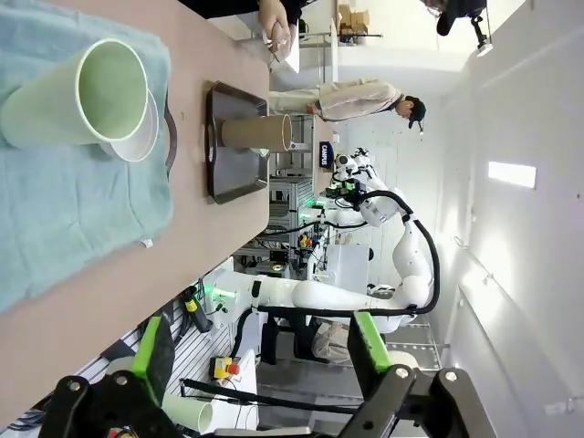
[request] Could you check if pixel 507,377 is closer to the camera than 440 centimeters?
[reply] yes
[request] Pixel 222,245 and pixel 117,109: which one is nearer to the camera?
[reply] pixel 117,109
[request] Farther one, pixel 383,120 or pixel 453,54?
[reply] pixel 383,120
[request] Is pixel 307,47 less than 180 centimeters from the camera?
[reply] no
